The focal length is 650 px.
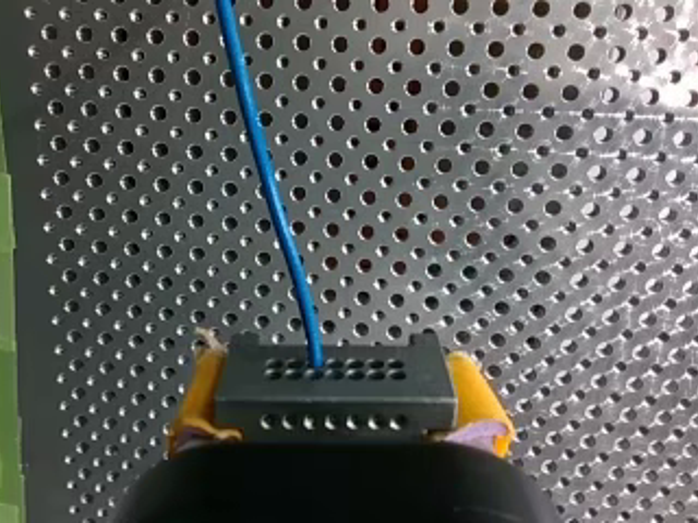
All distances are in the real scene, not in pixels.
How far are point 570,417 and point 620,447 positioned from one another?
0.121ft

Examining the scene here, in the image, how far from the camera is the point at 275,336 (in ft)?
1.318

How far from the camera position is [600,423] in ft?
1.303

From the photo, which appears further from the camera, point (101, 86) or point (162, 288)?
point (162, 288)

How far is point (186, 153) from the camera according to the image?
0.372 meters

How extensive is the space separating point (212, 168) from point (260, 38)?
7.7cm

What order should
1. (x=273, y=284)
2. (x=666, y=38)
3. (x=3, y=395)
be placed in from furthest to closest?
(x=3, y=395)
(x=273, y=284)
(x=666, y=38)

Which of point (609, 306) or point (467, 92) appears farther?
point (609, 306)

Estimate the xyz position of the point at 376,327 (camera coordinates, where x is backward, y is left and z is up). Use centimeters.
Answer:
(-39.2, -1.6, -4.0)

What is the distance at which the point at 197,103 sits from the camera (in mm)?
364

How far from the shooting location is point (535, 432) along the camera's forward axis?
40.2cm

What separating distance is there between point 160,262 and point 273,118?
11.1cm

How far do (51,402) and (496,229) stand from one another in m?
0.304

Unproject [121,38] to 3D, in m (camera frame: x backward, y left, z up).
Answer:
(-0.361, 0.125, 0.122)

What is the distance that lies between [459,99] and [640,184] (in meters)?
0.106

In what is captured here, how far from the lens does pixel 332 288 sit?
1.271 ft

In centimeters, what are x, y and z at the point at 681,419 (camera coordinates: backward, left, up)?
(-39.3, -19.5, -9.3)

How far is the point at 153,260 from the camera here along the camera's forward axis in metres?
0.392

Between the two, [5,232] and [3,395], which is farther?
[3,395]

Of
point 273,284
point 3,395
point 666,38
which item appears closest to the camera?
point 666,38

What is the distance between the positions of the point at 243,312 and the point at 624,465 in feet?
0.819

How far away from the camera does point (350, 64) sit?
35.2cm

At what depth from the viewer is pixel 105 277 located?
1.318 ft
